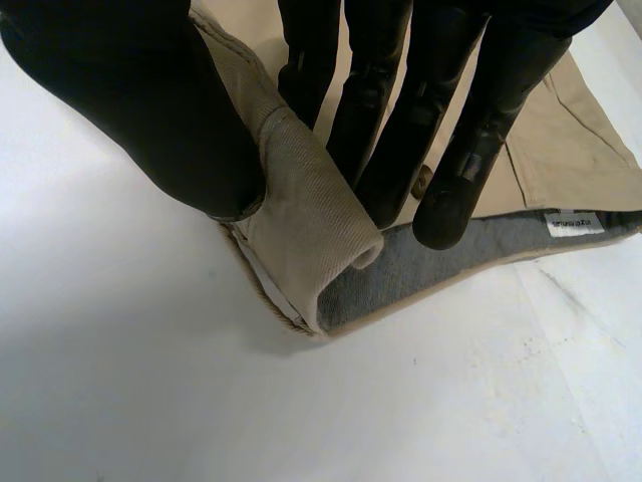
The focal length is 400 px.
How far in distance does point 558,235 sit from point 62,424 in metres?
0.289

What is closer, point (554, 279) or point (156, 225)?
point (156, 225)

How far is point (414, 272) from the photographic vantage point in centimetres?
20.0

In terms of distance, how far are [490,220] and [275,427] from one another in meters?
0.175

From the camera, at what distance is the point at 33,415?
0.118 metres

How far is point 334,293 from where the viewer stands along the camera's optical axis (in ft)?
0.580

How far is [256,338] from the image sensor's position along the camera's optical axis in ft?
0.504

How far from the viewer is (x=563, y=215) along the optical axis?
275mm

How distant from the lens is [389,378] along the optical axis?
0.566 ft

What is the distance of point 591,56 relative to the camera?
44.7cm

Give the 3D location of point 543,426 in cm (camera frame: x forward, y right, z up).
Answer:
(20.2, 11.7, -9.7)

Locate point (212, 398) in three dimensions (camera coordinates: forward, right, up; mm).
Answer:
(140, -37, -57)

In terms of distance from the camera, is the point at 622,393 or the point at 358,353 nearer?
the point at 358,353

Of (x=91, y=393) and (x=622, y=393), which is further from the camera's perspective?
(x=622, y=393)

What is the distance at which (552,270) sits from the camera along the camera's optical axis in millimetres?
256

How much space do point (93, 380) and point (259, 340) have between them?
57mm

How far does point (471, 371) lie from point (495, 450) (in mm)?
36

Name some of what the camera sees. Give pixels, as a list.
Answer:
- waistband (302, 211)
